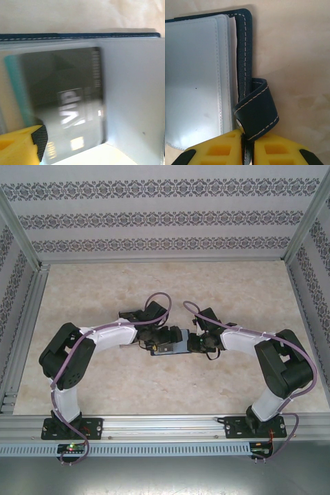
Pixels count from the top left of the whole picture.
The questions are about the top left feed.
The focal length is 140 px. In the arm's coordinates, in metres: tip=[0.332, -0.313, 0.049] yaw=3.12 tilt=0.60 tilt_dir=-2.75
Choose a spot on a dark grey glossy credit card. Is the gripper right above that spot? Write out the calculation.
Dark grey glossy credit card: at (67, 102)
Where the gripper would land: (87, 117)
Gap right in the image ≈ -0.016 m
Gap up in the image ≈ 0.018 m
Image right, in the arm's axes = (cos(yaw), sin(yaw)) = (cos(3.12), sin(3.12)) = (-1.000, 0.022)
Image up, in the arm's axes = (-sin(yaw), cos(yaw)) = (-0.022, -1.000)
Move = gap right × image right + gap up × image up = -0.016 × (-1.000, 0.022) + 0.018 × (-0.022, -1.000) = (0.016, -0.018) m
New position = tip + move = (0.332, -0.313) + (0.016, -0.018) = (0.348, -0.331) m
Length of the move = √(0.016² + (-0.018)²) = 0.024 m
Lined up (within 0.02 m)? 0.024 ≥ 0.02, so no
